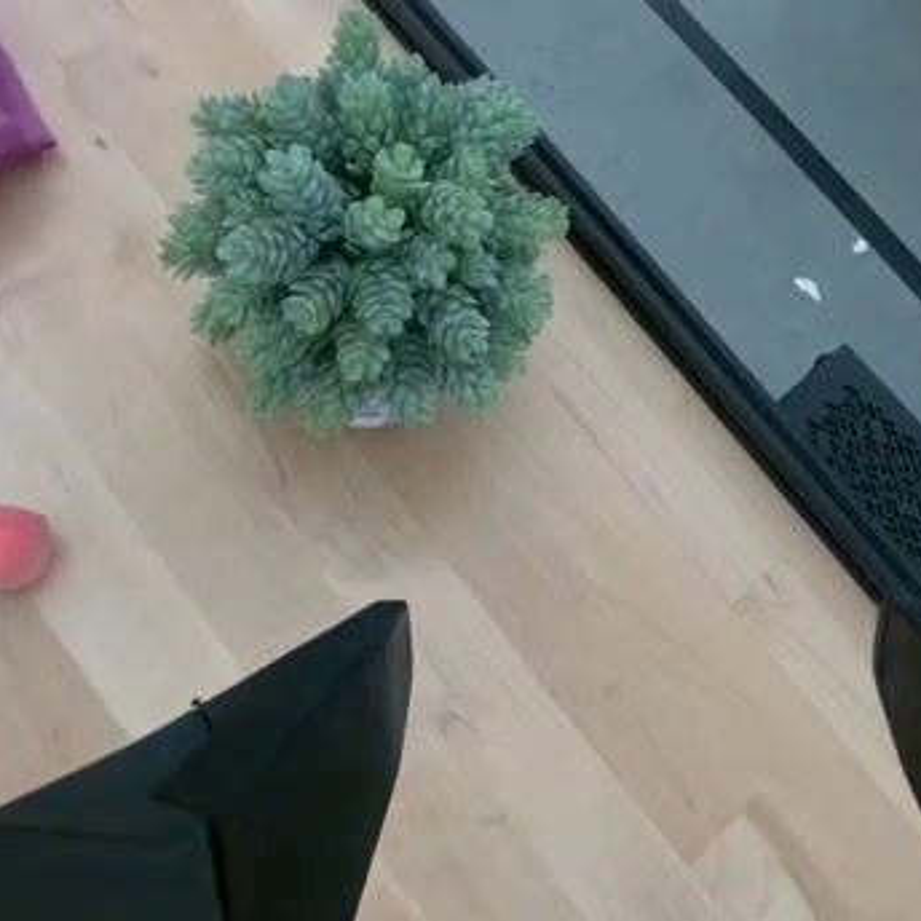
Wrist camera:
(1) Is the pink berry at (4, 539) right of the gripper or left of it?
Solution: Left.
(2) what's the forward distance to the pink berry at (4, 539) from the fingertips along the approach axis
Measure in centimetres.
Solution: 20.7 cm.
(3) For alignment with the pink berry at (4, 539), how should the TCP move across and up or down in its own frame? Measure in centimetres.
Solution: Left by 22.5 cm, down by 7.9 cm.
